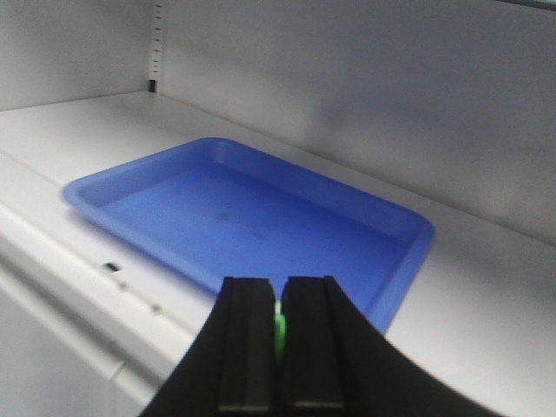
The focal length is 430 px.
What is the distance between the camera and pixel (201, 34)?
76.3 cm or so.
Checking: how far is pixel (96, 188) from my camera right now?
44.2 cm, roughly.
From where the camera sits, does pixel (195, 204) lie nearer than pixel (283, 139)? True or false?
true
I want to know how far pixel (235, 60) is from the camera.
Looks like 74.0 cm.
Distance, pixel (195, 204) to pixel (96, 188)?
Looks like 10.3 cm.
